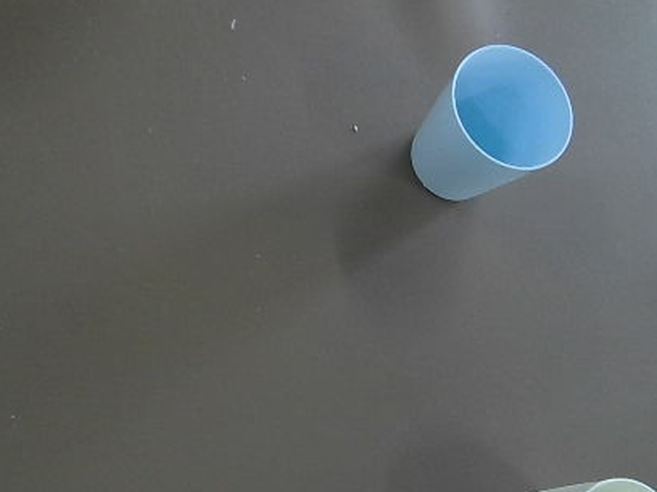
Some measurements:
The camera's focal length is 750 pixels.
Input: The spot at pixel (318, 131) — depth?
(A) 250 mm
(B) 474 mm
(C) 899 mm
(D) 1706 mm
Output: (B)
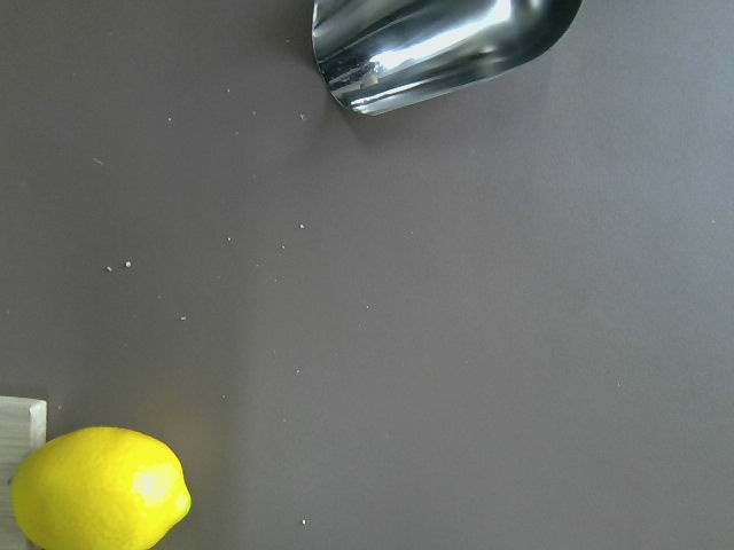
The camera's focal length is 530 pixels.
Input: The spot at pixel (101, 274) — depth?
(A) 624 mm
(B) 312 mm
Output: (B)
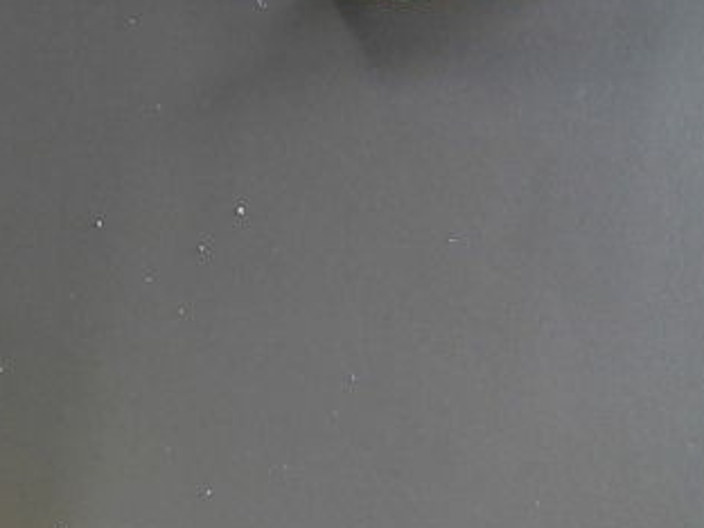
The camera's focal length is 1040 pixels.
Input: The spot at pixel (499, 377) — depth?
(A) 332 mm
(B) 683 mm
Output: (A)
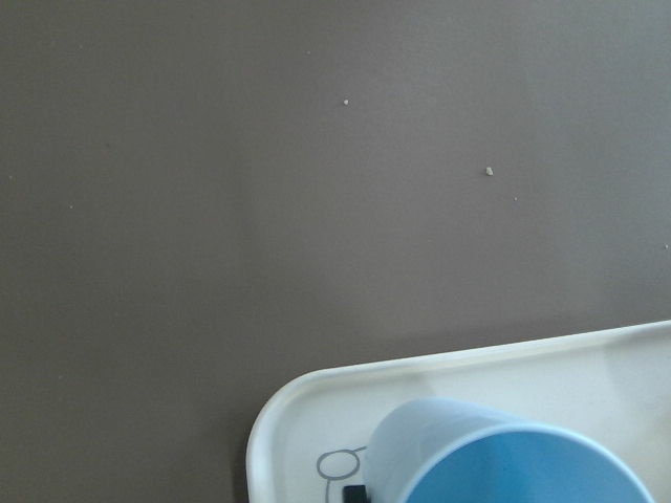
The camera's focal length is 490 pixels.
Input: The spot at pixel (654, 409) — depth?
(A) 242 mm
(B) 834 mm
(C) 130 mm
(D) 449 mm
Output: (A)
